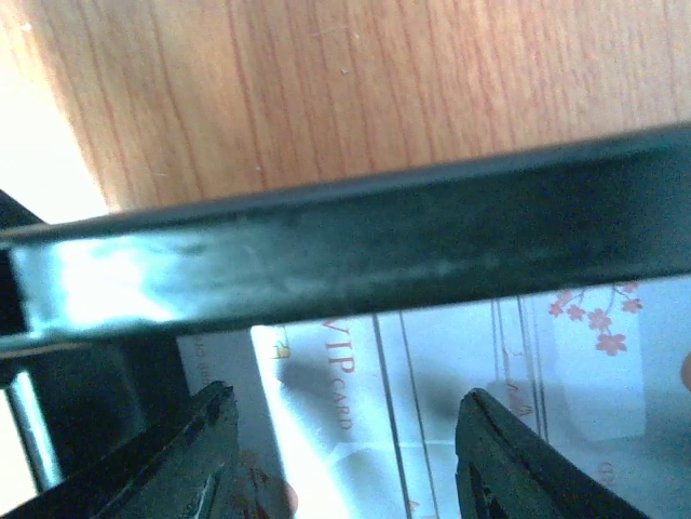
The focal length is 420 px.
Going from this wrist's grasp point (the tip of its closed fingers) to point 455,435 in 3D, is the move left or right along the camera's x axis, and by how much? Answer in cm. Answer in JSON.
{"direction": "right", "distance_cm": 2.7}

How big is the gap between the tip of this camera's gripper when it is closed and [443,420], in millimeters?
29

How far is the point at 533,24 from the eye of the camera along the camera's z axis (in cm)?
9.5

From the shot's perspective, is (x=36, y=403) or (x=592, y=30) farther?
(x=592, y=30)

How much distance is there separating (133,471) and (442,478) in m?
0.08

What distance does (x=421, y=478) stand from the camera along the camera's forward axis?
112 millimetres

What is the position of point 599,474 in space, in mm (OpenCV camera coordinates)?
(64, 55, 105)

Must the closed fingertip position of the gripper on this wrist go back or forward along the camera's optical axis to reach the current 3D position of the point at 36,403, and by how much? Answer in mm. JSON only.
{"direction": "back", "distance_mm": 25}

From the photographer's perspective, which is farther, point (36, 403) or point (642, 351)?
point (642, 351)

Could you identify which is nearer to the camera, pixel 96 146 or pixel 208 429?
pixel 208 429

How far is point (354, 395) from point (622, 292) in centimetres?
6.8

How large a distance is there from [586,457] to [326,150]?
0.331 ft

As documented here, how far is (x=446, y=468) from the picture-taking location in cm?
11.1

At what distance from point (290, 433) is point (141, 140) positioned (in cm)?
8.7

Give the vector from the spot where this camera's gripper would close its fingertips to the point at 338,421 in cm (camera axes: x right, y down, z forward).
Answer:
(-0.3, 1.1, 1.6)

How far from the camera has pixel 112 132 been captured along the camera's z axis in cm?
11.0

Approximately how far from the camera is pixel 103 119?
0.359ft

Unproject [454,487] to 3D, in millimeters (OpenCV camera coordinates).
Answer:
(29, 61, 112)

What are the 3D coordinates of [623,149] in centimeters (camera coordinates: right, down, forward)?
(2.2, -0.8, 3.3)

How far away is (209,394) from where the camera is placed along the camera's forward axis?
85 millimetres

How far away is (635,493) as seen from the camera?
0.10m

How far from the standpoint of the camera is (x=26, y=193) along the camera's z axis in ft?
0.38

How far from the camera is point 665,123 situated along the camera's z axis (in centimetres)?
9.5

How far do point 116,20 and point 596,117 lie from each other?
119 mm

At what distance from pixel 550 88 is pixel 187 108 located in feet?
0.29
